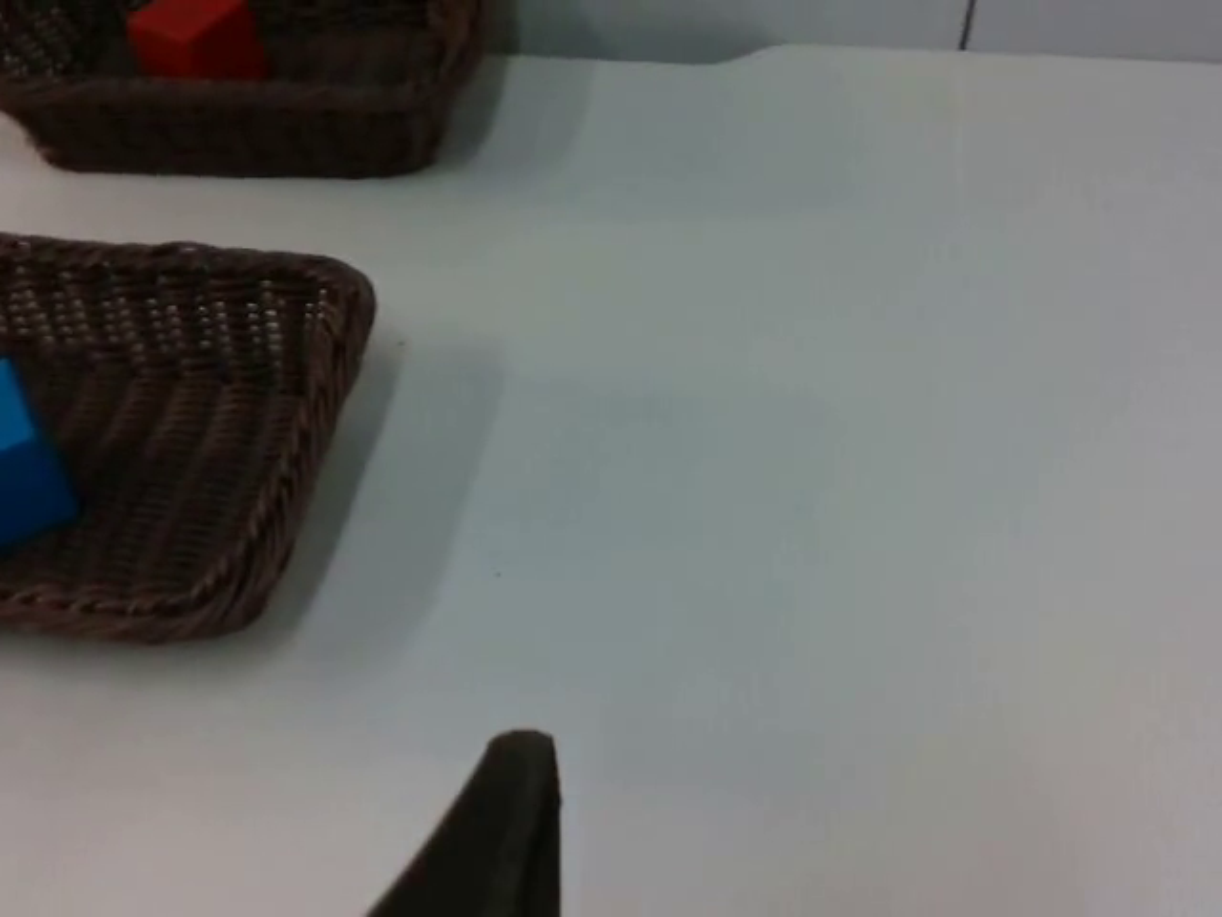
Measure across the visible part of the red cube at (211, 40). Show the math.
Physical size ≈ 6.9 cm
Opposite edges: (130, 40), (258, 40)
Apparent size = 258 - 130 = 128 px
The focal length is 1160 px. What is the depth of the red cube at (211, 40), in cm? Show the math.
Depth = focal length * physical size / apparent size = 1160 * 6.9 / 128 = 62.5 cm
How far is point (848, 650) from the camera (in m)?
0.45
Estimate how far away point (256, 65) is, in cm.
67.7
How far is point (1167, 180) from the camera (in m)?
0.63
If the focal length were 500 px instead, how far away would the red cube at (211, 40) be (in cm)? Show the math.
Depth = focal length * physical size / apparent size = 500 * 6.9 / 128 = 27.0 cm
